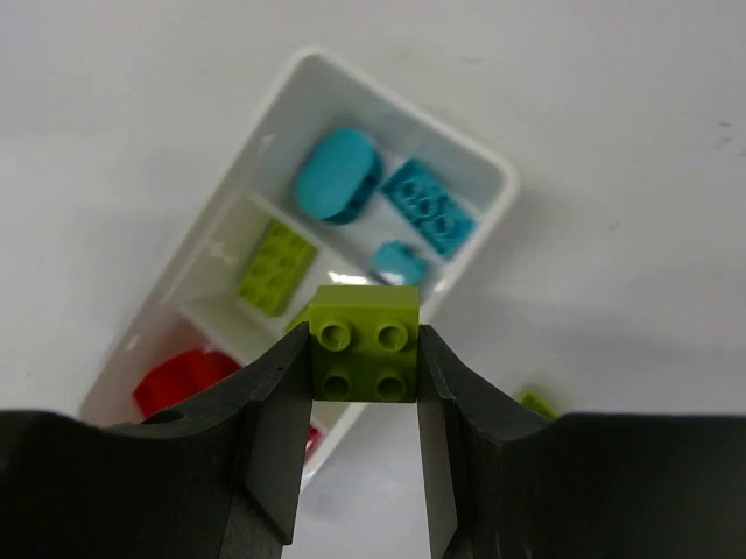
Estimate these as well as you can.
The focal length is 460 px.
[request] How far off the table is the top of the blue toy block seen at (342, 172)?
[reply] Its top is 3.9 cm up.
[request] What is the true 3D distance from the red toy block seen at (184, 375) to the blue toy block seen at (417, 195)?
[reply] The distance is about 17.8 cm.
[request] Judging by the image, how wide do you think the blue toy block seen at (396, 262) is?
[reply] Close to 3.3 cm.
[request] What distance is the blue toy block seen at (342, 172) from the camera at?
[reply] Close to 29.5 cm.
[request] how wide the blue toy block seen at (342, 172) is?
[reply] 4.7 cm wide.
